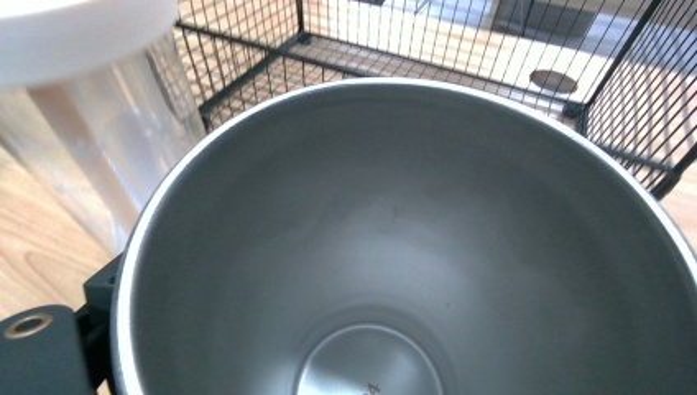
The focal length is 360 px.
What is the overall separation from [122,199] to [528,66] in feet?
1.358

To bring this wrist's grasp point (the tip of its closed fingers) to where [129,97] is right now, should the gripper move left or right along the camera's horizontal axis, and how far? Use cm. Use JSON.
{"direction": "left", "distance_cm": 8.7}

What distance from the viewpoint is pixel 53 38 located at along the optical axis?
98 millimetres

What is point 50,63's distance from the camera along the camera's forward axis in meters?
0.101

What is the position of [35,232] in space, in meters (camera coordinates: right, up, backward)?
(-0.214, -0.024, -0.242)

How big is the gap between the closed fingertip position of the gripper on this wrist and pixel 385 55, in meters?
0.336

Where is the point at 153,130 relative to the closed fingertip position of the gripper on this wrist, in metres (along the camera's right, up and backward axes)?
(-0.086, 0.033, -0.030)

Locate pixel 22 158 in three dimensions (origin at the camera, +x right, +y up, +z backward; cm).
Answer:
(-12.0, 1.4, -13.1)

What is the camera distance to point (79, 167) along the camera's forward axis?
0.436ft

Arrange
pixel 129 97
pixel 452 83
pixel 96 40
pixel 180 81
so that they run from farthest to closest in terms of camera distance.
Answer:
1. pixel 452 83
2. pixel 180 81
3. pixel 129 97
4. pixel 96 40

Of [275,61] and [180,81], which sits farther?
[275,61]

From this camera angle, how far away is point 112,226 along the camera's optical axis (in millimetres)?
159

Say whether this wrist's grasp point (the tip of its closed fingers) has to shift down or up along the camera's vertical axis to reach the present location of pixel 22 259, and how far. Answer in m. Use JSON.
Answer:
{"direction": "down", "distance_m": 0.033}

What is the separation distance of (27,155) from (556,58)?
0.474 m

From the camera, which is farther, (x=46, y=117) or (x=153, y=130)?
(x=153, y=130)

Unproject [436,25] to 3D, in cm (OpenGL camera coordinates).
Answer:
(11.5, 22.2, -46.0)

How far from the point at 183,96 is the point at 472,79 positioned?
311 mm

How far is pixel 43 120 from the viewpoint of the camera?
0.380ft

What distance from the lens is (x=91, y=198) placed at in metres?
0.145

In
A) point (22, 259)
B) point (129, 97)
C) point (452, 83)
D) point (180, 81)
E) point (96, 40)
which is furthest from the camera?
point (452, 83)

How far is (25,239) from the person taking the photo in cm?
23.9

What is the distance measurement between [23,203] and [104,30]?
9.10 inches

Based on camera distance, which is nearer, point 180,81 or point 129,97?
point 129,97

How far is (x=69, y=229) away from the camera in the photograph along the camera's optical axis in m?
0.244

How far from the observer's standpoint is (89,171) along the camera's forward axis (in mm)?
136

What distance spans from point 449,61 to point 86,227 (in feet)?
1.218
